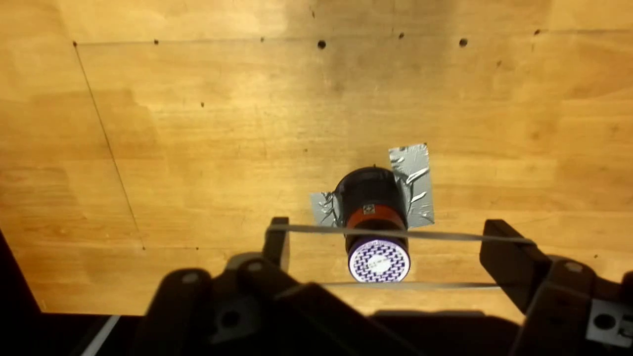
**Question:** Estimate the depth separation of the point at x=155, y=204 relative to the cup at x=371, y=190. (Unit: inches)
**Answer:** 3.3in

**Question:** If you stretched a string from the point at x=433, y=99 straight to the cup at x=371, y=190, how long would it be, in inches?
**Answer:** 5.3in

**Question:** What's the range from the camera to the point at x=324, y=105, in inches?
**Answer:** 17.9in

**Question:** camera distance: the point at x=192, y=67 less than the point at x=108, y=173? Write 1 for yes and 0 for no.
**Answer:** 1

